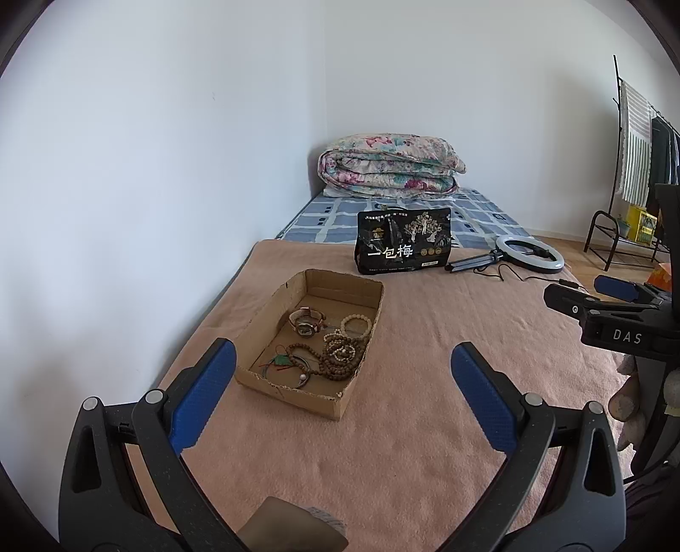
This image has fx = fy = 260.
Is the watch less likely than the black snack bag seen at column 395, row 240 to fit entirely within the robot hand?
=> No
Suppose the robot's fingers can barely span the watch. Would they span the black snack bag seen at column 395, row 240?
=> No
